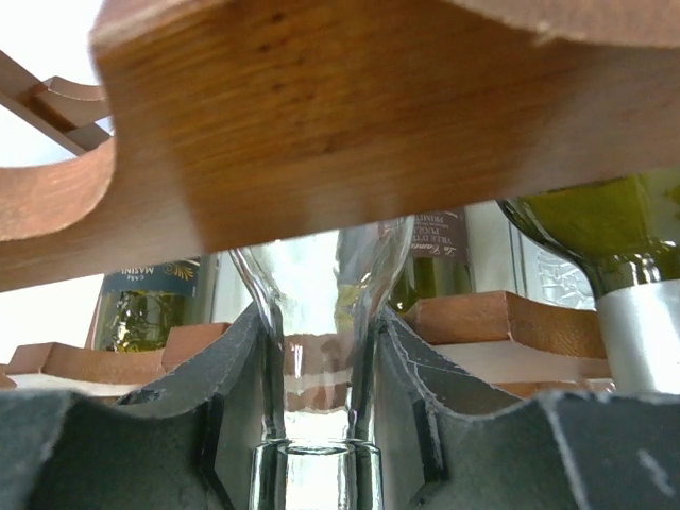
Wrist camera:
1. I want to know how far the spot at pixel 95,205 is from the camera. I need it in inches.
It's roughly 2.5 in from the lens.
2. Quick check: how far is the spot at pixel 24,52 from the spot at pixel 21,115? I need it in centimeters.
Around 4.7 cm.
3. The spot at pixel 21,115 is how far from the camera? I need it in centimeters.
Somewhere near 33.1 cm.
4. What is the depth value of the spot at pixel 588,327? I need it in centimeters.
Depth: 12.8 cm.
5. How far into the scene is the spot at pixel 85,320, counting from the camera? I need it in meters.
Roughly 0.422 m from the viewpoint.
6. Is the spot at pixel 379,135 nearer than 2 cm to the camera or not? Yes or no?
No.
